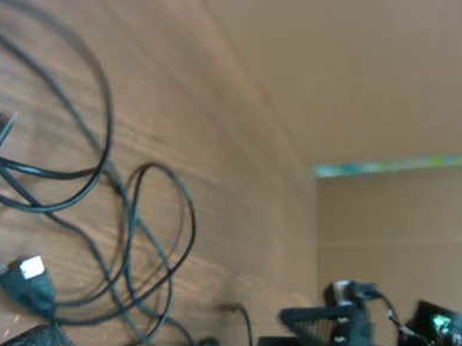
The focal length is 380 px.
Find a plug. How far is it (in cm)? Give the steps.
Pixel: (26, 281)
Edges: (13, 299), (50, 280)
Apparent size = sqrt((50 - 13)**2 + (299 - 280)**2) = 42 px
Physical size ~ 2.9 cm
Distance from the camera = focal length * physical size / apparent size = 380 * 2.9 / 42 = 26.2 cm
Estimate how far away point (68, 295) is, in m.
0.305
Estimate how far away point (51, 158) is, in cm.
29.9
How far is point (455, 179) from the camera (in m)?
1.030
